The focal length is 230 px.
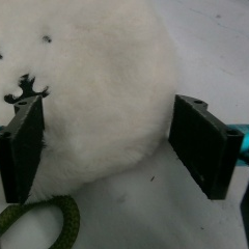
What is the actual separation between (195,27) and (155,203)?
10.2cm

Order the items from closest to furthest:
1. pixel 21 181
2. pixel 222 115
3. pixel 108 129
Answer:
pixel 21 181 < pixel 108 129 < pixel 222 115

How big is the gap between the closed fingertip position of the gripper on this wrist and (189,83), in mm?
50

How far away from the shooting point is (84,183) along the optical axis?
4.00 inches

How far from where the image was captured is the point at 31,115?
0.072 metres

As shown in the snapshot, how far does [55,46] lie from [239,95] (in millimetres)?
90

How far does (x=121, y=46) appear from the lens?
94 millimetres

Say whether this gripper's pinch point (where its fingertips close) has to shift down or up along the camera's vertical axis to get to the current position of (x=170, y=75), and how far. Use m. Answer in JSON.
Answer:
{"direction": "up", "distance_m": 0.027}

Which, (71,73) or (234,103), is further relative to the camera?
(234,103)

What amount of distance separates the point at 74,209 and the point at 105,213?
0.014 metres

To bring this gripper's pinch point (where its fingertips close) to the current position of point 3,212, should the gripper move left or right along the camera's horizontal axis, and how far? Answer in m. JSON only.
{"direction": "left", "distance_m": 0.040}

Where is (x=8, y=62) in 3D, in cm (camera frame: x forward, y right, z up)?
(9.7, -5.3, 2.9)

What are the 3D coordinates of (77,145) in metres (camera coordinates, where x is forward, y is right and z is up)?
(0.085, -0.018, -0.008)

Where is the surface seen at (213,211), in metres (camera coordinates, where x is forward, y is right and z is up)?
(0.096, 0.035, -0.035)

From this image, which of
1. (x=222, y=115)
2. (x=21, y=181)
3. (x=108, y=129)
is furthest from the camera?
(x=222, y=115)

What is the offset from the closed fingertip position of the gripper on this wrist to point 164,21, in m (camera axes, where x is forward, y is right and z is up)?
(0.028, 0.032, 0.069)

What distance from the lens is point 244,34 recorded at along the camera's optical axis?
0.435 feet

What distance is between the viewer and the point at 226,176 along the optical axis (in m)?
0.069

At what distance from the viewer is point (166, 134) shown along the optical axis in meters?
0.104

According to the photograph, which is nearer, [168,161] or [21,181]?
[21,181]

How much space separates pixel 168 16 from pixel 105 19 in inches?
2.42

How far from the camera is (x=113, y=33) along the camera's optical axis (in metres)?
0.095

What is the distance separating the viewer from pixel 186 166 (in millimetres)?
84

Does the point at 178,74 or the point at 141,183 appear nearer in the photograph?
the point at 141,183

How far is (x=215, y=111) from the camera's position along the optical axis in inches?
4.50

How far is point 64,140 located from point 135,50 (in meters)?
0.046

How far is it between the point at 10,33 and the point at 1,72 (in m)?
0.021
